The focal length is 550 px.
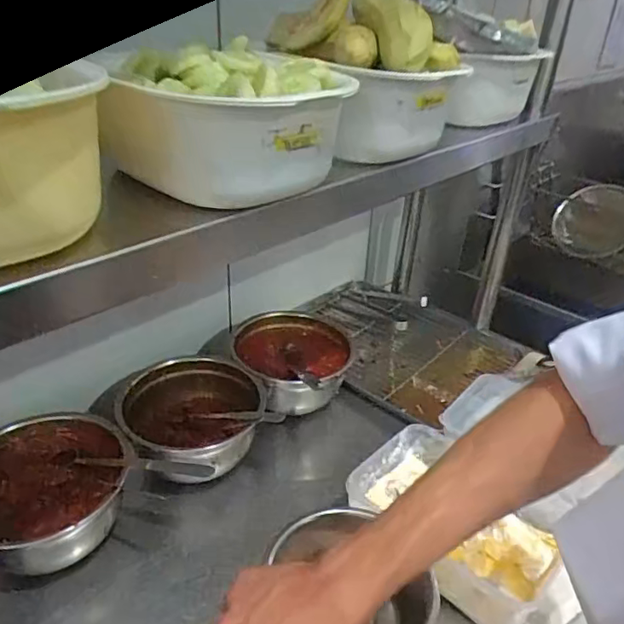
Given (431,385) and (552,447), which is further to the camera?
(431,385)

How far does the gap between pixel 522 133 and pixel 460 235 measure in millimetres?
489

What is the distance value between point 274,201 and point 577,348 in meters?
0.263

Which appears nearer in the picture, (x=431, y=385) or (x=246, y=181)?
(x=246, y=181)

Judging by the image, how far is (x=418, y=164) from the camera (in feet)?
2.060

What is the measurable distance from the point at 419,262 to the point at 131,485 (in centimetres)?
79.8

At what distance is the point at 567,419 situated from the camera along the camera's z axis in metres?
0.402

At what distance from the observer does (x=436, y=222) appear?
120.0 centimetres

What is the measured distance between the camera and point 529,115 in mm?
821

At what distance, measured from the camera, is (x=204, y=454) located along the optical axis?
2.219ft

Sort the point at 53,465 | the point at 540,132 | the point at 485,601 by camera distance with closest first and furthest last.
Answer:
the point at 485,601, the point at 53,465, the point at 540,132

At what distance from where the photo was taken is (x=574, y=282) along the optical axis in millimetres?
1365

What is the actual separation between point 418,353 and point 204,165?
2.339 ft

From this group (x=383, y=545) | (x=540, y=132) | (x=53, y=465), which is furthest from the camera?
(x=540, y=132)

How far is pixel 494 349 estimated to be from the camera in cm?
105.5

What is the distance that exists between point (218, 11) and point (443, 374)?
0.658 meters

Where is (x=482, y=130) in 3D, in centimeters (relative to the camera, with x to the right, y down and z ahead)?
(23.1, -24.7, 75.2)

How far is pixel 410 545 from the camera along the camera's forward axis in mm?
397

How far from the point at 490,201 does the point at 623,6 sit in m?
1.124

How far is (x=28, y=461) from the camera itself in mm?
657

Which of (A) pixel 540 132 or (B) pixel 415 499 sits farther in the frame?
(A) pixel 540 132

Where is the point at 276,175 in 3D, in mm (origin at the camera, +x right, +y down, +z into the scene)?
(-29, -111, 451)

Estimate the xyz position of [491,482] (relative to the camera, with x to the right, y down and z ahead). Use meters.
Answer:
(0.131, 0.124, 0.405)
